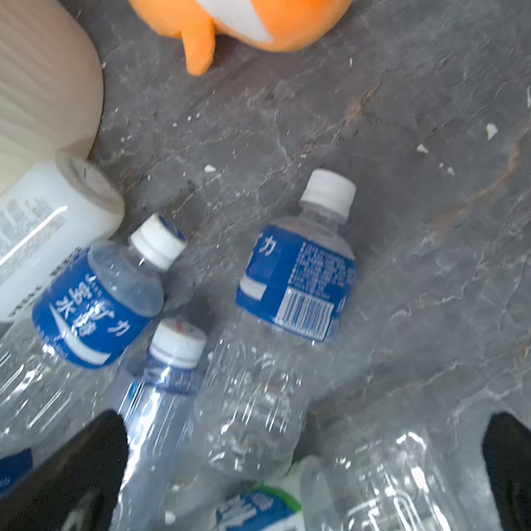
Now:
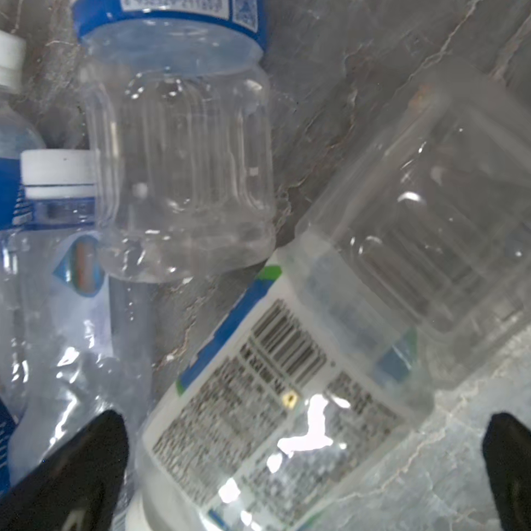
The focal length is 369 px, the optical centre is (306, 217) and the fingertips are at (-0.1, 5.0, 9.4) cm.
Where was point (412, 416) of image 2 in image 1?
out of view
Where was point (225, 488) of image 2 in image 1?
out of view
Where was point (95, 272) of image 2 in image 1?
[163, 415]
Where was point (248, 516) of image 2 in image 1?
out of view
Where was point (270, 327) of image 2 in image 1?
out of view
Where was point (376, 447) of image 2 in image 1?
out of view
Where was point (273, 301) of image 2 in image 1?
[290, 526]
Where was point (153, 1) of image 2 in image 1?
[291, 325]
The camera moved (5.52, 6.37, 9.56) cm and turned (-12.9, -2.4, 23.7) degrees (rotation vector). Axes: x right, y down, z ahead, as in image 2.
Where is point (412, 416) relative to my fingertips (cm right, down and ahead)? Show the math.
In image 1: out of view, so can't triangulate
Estimated depth ≈ 9.8 cm
Right of the camera ≈ 2.8 cm
Down from the camera ≈ 5.0 cm
Offset = (right, down, depth) - fingertips = (2.8, 5.0, 9.8) - (-0.1, 5.0, 9.4) = (2.9, 0.0, 0.4) cm
Between the fingers? maybe
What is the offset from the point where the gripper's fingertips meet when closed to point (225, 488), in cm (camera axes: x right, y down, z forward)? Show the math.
In image 1: out of view, so can't triangulate
Estimated depth ≈ 10.9 cm
Right of the camera ≈ -2.4 cm
Down from the camera ≈ 7.5 cm
Offset = (right, down, depth) - fingertips = (-2.4, 7.5, 10.9) - (-0.1, 5.0, 9.4) = (-2.3, 2.5, 1.5) cm
Between the fingers? no
